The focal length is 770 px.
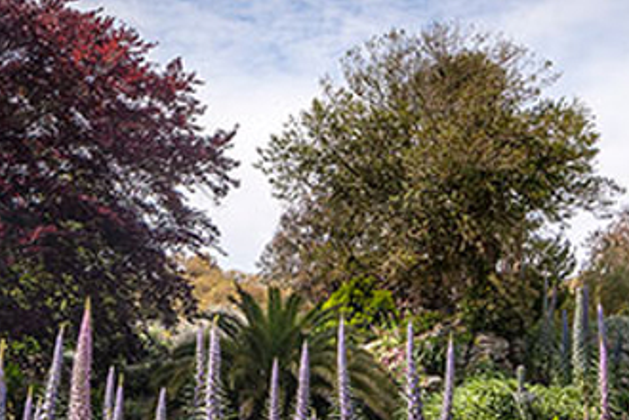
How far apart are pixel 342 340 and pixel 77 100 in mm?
4110

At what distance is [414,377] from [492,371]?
182 inches

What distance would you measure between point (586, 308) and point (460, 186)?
3028mm

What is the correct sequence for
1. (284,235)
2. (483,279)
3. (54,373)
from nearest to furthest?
(54,373) → (483,279) → (284,235)

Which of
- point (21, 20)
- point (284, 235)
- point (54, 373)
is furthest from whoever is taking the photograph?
point (284, 235)

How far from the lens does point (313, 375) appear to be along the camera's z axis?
27.7 feet

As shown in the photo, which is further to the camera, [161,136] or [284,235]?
[284,235]

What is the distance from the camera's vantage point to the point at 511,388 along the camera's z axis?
975 cm

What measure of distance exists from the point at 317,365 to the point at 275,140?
612 centimetres

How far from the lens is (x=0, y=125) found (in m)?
8.08

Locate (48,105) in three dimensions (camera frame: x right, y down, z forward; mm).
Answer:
(-3007, -1183, 8261)

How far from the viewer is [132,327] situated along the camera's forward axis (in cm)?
897

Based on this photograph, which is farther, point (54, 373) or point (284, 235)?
point (284, 235)

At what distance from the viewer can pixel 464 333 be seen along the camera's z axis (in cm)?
1219

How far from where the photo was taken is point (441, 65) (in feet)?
45.6

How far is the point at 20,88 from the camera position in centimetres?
809

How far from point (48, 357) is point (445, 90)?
8.14 meters

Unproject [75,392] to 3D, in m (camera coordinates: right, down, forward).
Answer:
(-1.76, 1.34, 5.39)

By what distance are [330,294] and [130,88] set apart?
639cm

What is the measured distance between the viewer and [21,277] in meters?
8.18

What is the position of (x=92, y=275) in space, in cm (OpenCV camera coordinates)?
(-245, 72, 812)

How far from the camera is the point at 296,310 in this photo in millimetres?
8476

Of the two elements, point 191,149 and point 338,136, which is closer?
point 191,149
